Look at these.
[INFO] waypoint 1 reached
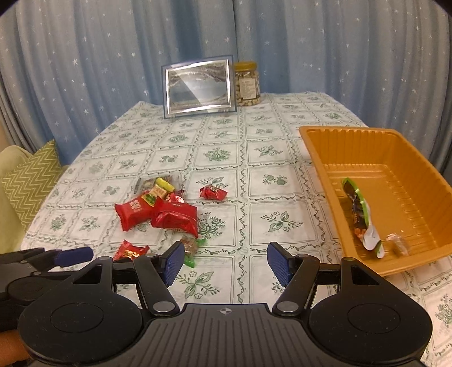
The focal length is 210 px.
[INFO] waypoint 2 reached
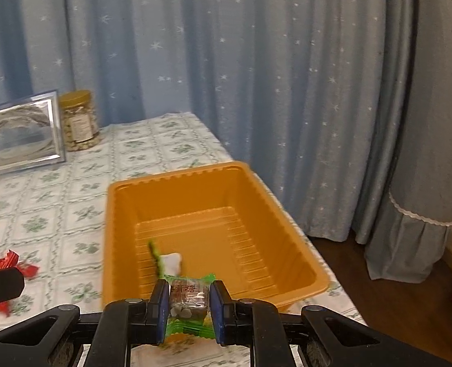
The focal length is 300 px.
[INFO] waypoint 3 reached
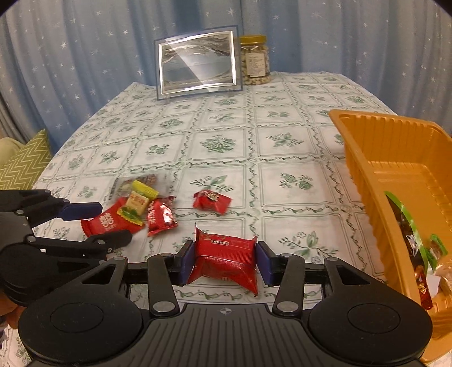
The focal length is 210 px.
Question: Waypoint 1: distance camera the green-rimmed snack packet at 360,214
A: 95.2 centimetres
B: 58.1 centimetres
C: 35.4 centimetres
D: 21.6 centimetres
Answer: D

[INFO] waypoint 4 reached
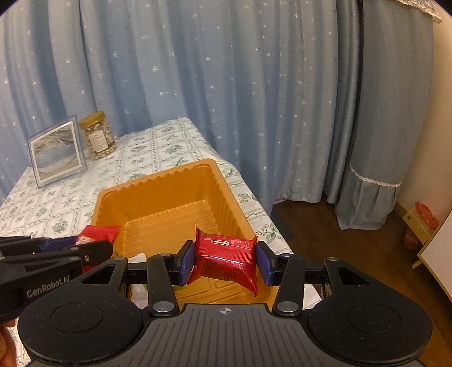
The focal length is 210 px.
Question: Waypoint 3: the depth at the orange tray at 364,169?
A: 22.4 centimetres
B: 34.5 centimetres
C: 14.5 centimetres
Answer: C

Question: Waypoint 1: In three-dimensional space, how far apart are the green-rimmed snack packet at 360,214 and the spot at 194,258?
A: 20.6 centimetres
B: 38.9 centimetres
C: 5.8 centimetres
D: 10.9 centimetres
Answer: A

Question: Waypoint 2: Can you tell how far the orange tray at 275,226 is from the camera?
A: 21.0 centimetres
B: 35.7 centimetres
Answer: B

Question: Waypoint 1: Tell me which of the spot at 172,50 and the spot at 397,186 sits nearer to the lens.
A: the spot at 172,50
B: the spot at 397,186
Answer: B

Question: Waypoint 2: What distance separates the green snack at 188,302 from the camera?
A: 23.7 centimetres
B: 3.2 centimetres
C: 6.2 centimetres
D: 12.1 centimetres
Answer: D

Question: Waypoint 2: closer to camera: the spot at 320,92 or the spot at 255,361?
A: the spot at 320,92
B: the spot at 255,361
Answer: B

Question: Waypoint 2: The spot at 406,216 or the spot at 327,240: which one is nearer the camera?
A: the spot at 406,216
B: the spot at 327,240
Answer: A

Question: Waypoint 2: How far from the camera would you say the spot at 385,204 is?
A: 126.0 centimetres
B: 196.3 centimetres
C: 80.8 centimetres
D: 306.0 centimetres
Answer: A

